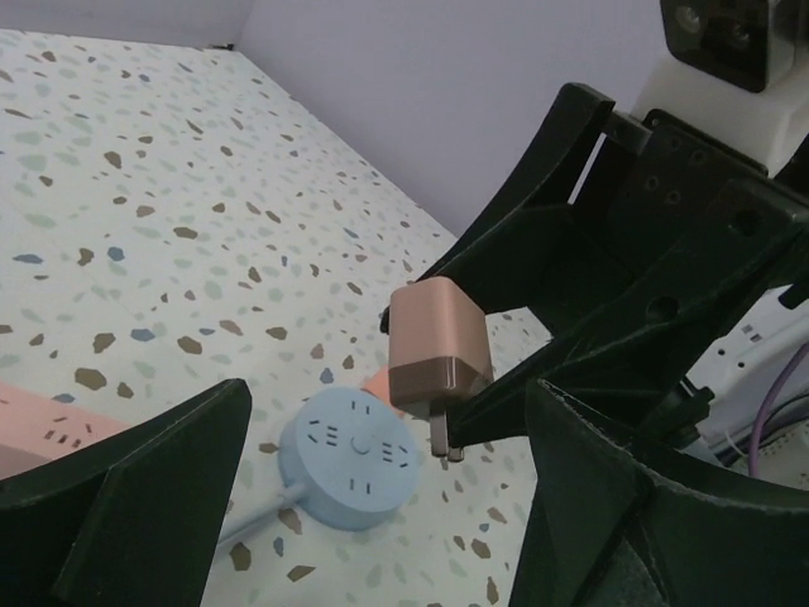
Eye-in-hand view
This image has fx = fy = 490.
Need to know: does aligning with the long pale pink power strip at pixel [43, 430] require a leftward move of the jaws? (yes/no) yes
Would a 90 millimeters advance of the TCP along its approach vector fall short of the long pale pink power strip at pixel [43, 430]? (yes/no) no
